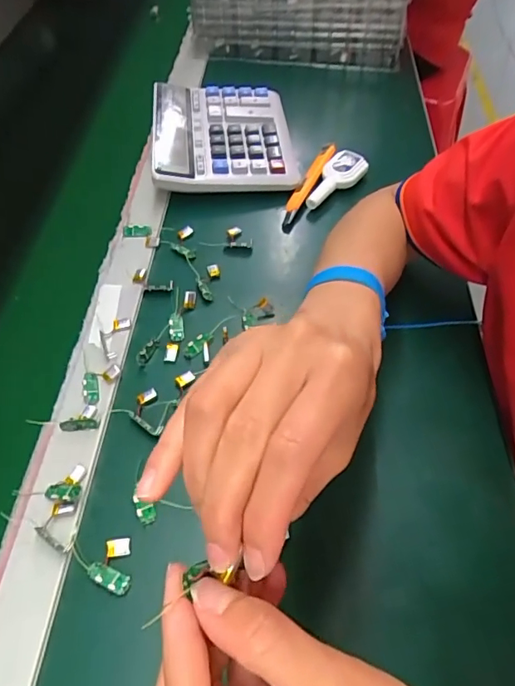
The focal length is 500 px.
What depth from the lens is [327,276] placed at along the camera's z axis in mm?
316

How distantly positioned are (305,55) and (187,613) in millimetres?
707

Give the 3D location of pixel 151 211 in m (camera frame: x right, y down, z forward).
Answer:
(-0.112, -0.139, 0.520)

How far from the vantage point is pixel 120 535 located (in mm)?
344

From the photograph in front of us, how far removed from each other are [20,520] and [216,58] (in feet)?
2.09

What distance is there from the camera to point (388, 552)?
1.121ft

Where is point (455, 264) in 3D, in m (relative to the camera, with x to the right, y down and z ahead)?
(0.147, -0.059, 0.366)

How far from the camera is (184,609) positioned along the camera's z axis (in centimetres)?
18.0

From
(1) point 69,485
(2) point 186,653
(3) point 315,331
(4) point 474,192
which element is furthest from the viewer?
(1) point 69,485

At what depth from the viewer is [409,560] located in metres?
0.34

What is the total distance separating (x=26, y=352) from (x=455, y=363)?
1.41 m

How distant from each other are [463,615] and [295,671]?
20.5 centimetres

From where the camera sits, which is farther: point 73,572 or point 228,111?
point 228,111

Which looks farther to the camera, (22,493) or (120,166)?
(120,166)

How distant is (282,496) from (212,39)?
701mm

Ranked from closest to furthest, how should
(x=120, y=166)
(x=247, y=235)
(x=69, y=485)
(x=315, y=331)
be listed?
(x=315, y=331), (x=69, y=485), (x=247, y=235), (x=120, y=166)

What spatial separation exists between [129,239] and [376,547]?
1.154 ft

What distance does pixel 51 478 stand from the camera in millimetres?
374

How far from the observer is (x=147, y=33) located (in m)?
0.86

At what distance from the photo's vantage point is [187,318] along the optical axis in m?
0.44

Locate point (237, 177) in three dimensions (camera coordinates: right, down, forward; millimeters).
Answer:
(-21, -174, 513)

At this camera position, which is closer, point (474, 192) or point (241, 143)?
point (474, 192)

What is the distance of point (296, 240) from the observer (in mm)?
500
